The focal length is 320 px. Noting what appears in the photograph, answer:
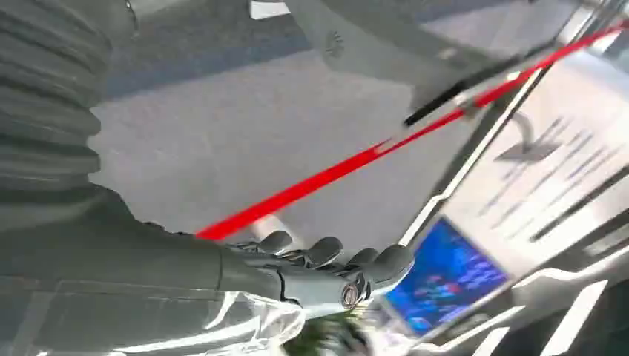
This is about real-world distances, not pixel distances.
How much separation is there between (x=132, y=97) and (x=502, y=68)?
1.240 metres

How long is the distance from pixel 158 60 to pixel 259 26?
429 mm

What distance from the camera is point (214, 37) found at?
1.260 meters

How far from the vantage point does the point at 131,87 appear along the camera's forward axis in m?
1.202

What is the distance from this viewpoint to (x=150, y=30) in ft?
3.635

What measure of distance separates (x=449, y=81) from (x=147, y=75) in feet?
3.520

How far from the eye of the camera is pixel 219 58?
1.334 meters

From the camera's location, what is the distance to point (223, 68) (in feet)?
4.509

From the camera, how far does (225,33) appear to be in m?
1.274

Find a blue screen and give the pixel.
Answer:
[445, 278]

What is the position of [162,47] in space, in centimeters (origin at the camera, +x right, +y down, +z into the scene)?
(-56.2, -49.0, 116.9)

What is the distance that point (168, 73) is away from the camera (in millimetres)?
1248

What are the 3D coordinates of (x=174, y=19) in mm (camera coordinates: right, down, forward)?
(-499, -572, 1131)

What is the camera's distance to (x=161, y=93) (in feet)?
4.231

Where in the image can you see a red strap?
(334, 173)
